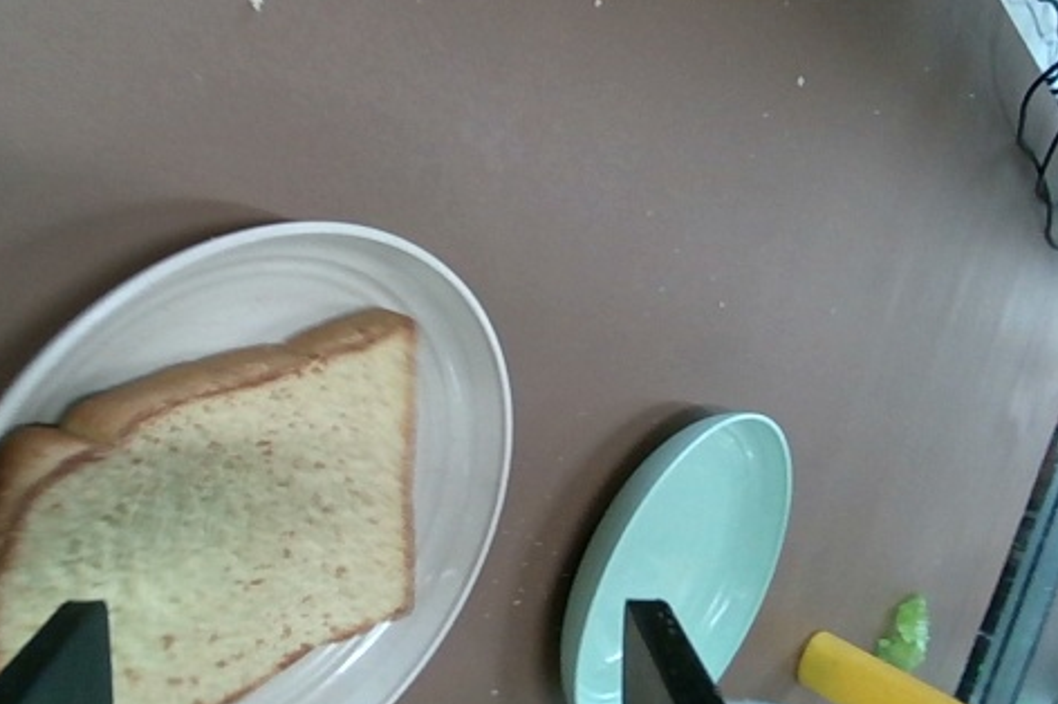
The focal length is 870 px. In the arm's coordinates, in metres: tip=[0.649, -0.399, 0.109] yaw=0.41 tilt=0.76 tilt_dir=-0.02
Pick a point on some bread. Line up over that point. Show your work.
Bread: at (205, 516)
Spot straight below the gripper: (151, 427)
Error right in the image: about 0.012 m
Error up in the image: about -0.033 m
Image right, in the arm's axes = (cos(yaw), sin(yaw)) = (cos(0.41), sin(0.41)) = (0.917, 0.399)
Image up, in the arm's axes = (-sin(yaw), cos(yaw)) = (-0.399, 0.917)
Move = error right * image right + error up * image up = 0.012 * (0.917, 0.399) + (-0.033) * (-0.399, 0.917) = (0.024, -0.025) m
Goal = tip + move = (0.649, -0.399) + (0.024, -0.025) = (0.673, -0.424) m
Length of the move = sqrt(0.024^2 + (-0.025)^2) = 0.035 m
Lined up before the move (within 0.02 m)? 0.035 >= 0.02, so no
